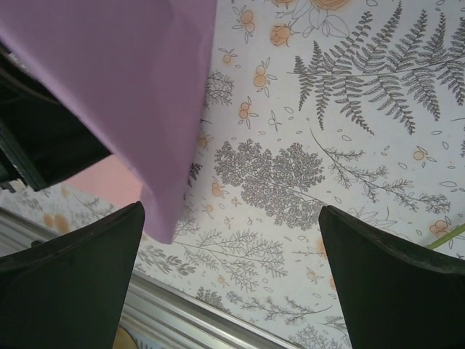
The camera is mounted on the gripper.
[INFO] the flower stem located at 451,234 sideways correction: 17.5 cm right
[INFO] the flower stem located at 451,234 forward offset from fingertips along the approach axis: 2.7 cm
